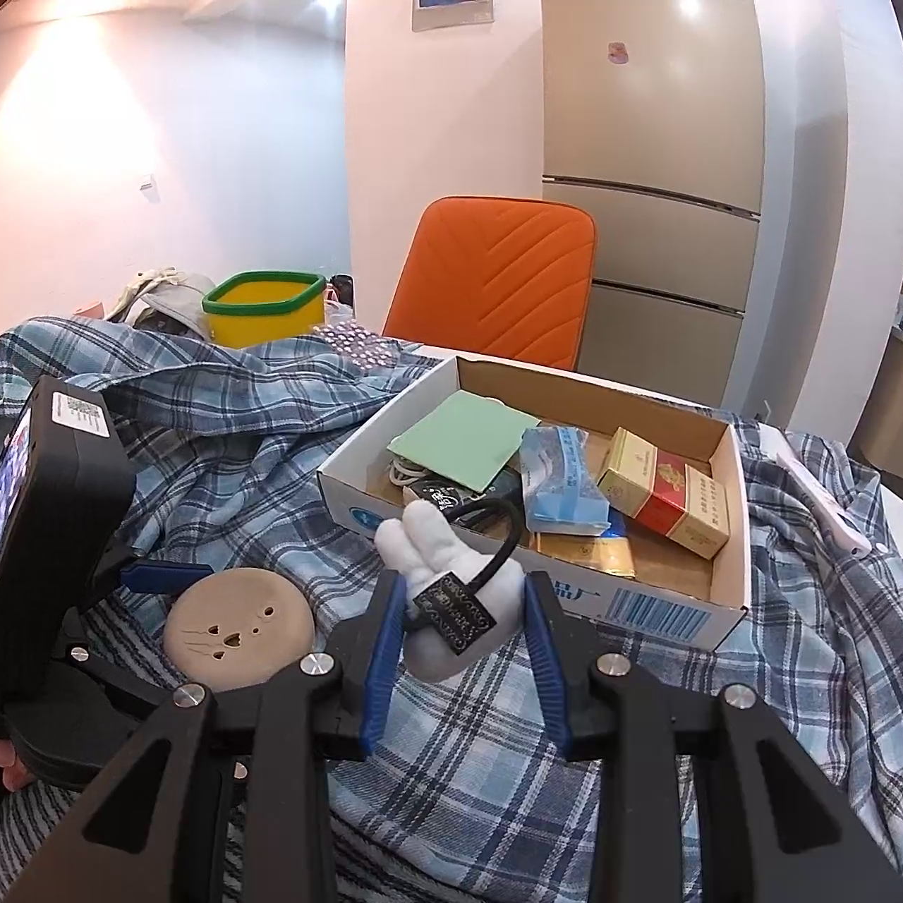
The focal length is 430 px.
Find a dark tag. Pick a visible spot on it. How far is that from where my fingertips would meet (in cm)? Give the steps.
Where the fingertips would meet: at (462, 591), depth ≈ 12.9 cm
Dark tag: at (458, 616), depth ≈ 10.1 cm
Forward = object depth - fingertip depth = 10.1 - 12.9 = -2.8 cm
Right of the fingertips ≈ -0.1 cm
Down from the fingertips ≈ -0.1 cm
Total distance = √(forward² + right² + down²) = √((-2.8)² + (-0.1)² + (-0.1)²) = 2.8 cm
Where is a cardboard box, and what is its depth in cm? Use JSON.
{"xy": [645, 482], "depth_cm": 23.3}
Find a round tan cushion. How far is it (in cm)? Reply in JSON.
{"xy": [238, 625], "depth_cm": 18.3}
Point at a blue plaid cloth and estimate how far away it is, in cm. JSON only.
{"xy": [465, 816], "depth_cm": 13.2}
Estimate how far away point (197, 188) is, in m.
1.855
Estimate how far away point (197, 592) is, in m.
0.193
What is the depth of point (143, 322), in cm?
42.8
